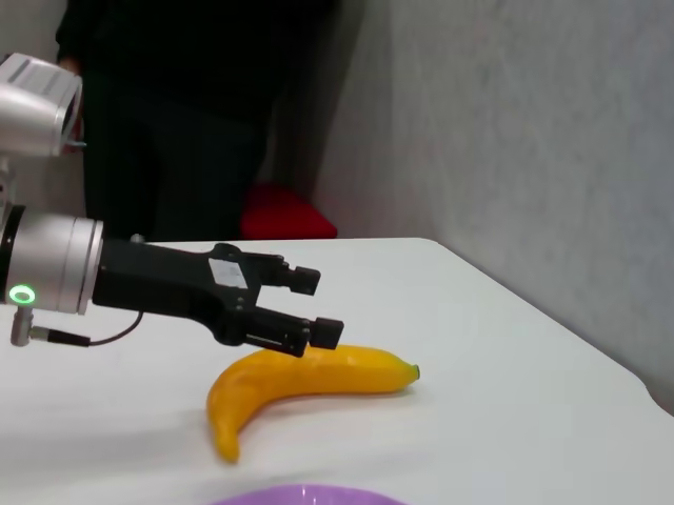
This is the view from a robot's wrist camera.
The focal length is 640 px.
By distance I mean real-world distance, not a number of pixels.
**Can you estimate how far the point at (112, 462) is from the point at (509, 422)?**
12.7 inches

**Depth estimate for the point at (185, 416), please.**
20.3 inches

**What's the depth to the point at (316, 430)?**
20.2 inches

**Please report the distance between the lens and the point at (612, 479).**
19.8 inches

